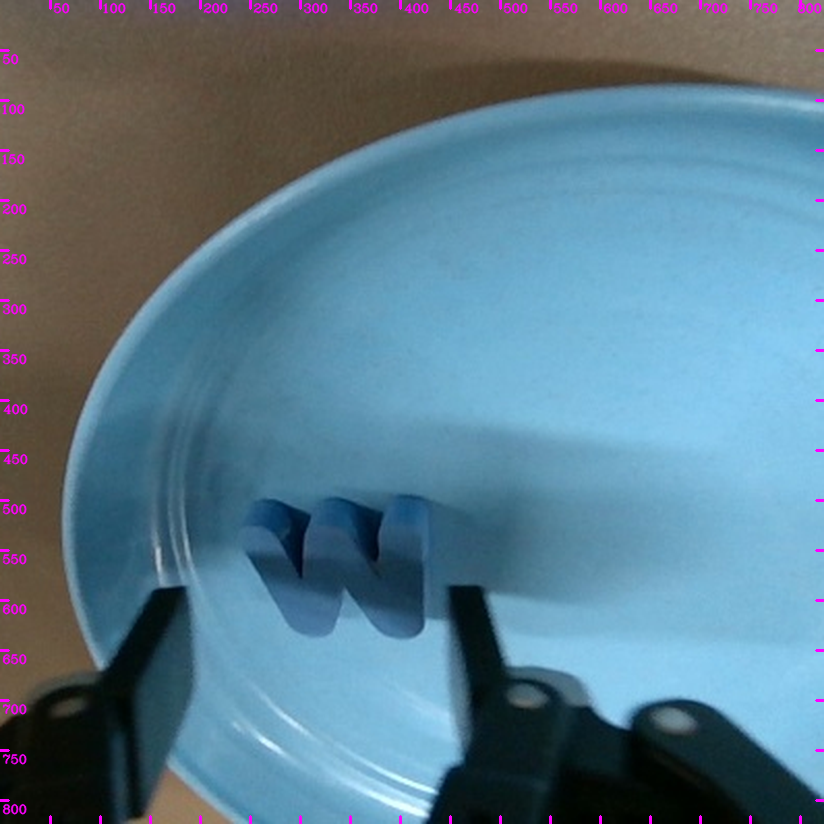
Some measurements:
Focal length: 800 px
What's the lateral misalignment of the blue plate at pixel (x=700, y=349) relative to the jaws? About 6.6 cm right.
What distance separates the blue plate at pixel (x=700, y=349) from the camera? Looks like 13.3 cm.
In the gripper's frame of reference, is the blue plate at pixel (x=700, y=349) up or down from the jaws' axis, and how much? A correction of 6.0 cm up.
